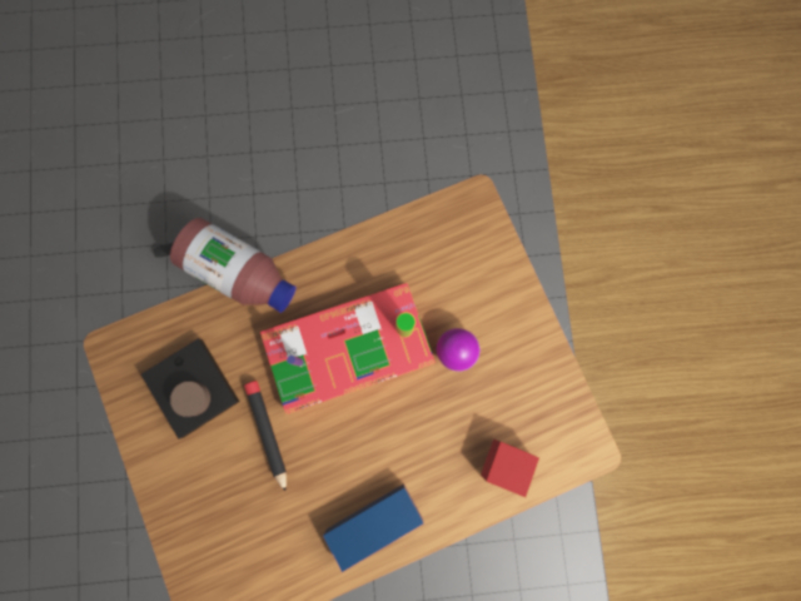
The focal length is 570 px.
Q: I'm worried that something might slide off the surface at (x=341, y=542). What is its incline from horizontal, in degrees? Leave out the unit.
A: 0
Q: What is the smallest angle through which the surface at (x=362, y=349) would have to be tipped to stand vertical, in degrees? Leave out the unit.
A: 90
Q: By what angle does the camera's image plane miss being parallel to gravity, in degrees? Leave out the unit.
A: 81
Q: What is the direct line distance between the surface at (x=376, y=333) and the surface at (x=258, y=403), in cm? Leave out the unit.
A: 13
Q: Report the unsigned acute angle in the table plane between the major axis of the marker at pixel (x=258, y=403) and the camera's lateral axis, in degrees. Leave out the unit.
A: 70
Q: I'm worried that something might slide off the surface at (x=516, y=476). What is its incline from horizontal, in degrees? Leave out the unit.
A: 0
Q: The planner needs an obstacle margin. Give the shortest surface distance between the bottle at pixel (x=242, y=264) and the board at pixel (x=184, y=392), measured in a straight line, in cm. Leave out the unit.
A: 5
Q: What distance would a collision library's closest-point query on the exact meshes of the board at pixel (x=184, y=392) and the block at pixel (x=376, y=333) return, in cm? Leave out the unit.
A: 4
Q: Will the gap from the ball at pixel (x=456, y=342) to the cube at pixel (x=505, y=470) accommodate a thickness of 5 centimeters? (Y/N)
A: Y.
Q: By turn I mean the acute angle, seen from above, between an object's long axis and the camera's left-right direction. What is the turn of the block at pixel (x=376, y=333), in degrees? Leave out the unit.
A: 19
